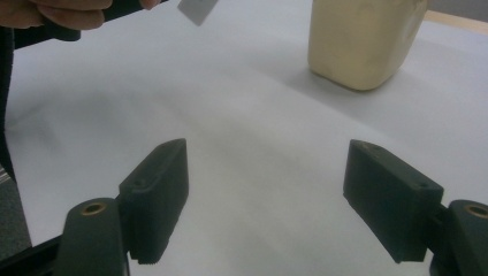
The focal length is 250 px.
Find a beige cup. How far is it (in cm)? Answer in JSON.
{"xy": [363, 30], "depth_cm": 21.0}
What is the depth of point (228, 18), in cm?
40.5
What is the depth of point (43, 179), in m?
0.208
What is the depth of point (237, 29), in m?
0.377
